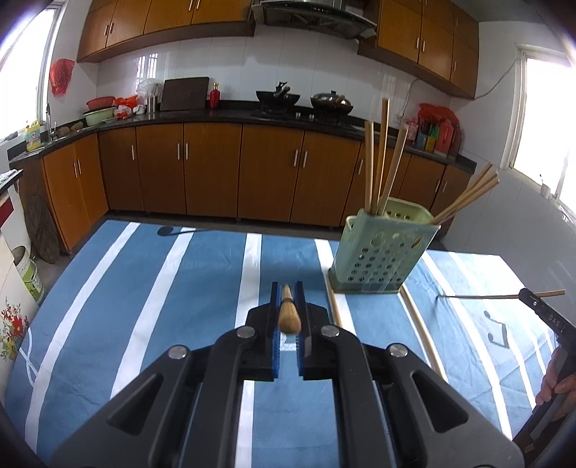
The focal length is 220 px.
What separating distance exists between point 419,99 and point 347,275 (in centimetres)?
223.3

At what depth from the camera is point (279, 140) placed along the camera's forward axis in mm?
1278

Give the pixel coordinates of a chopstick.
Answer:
(288, 317)

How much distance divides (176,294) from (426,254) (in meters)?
0.537

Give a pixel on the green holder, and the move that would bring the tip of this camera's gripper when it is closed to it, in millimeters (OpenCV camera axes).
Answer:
(381,252), offset (132, -10, 158)

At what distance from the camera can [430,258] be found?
17.96 inches

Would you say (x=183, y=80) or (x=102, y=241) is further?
(x=183, y=80)

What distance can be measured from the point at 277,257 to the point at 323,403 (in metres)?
0.252

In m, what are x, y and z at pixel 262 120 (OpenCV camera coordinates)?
(-0.147, -0.691, 1.199)

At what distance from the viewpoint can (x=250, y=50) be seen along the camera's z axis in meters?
1.340

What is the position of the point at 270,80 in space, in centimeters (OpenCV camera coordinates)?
(-14.3, -128.0, 150.6)

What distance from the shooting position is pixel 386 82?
4.975ft

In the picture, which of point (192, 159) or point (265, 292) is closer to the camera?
point (265, 292)

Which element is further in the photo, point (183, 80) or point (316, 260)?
point (183, 80)

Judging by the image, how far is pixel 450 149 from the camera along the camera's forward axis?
151.2cm

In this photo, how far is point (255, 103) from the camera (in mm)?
1607

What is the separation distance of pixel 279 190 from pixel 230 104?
0.906 meters

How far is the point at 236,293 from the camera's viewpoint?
306mm

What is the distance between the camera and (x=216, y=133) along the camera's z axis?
1.218 metres
